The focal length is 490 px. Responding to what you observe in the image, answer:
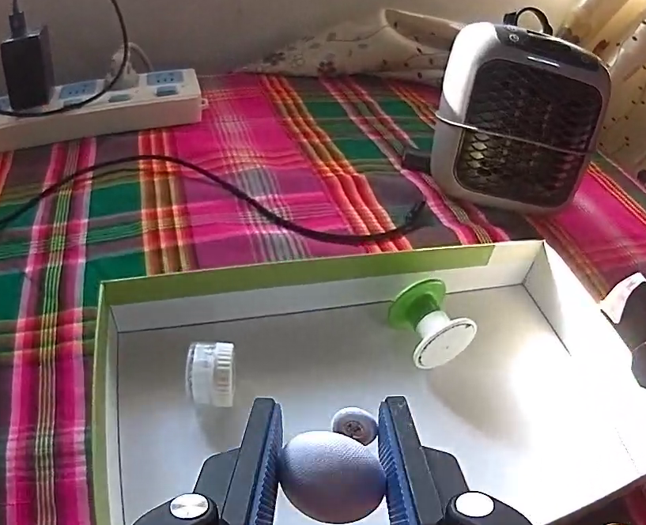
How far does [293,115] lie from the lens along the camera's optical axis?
0.427 meters

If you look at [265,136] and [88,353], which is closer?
[88,353]

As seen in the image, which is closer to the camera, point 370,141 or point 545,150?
point 545,150

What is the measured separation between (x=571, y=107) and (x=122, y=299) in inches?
11.60

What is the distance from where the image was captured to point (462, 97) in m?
0.298

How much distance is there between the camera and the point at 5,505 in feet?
0.494

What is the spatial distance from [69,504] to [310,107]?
38.8 cm

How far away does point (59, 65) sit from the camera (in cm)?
45.9

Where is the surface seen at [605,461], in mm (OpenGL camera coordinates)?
(140, -96, -197)

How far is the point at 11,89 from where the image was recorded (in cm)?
33.3

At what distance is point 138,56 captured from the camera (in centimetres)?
43.9

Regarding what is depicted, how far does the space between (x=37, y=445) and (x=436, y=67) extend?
52.2 cm

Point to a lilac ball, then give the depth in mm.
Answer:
(332,477), 99 mm

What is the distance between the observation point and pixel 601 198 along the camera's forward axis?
0.401m

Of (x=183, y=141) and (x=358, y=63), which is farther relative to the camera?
(x=358, y=63)

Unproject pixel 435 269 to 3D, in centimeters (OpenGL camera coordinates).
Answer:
(6.0, -0.3, -25.4)

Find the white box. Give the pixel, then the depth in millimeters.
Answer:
(486,431), 207 millimeters

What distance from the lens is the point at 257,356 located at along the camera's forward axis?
8.84 inches

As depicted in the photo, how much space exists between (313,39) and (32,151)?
1.031ft
